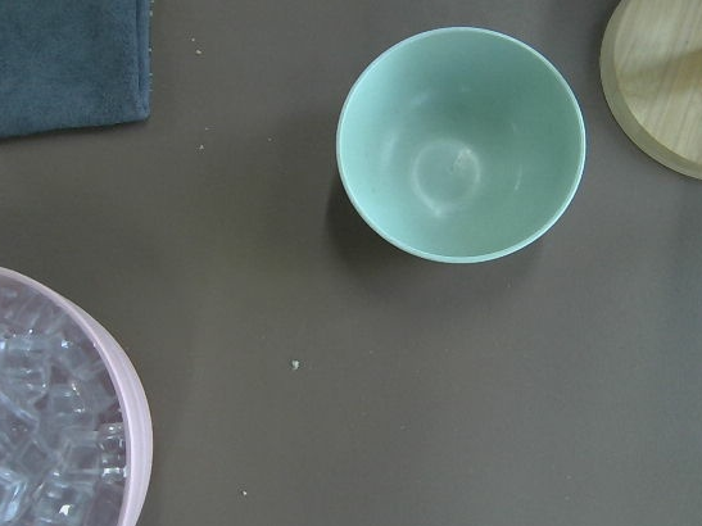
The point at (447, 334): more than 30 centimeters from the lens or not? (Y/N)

Y

